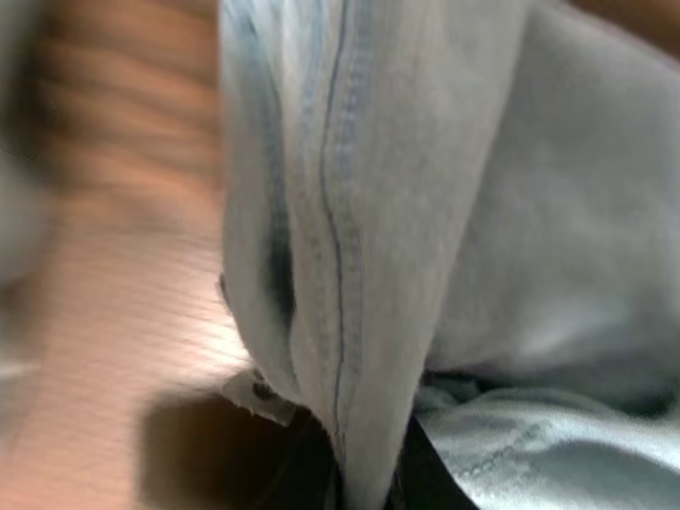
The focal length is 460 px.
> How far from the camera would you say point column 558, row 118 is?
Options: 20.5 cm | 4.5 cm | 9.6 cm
9.6 cm
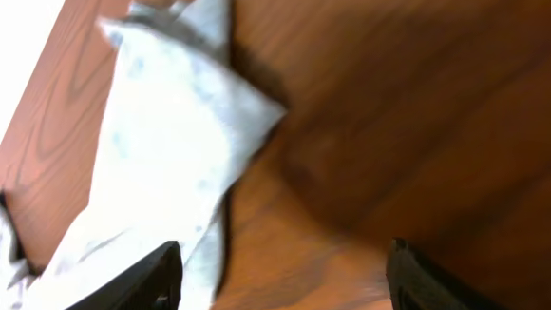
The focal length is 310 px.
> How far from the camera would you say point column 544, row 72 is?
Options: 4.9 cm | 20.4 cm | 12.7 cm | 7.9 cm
7.9 cm
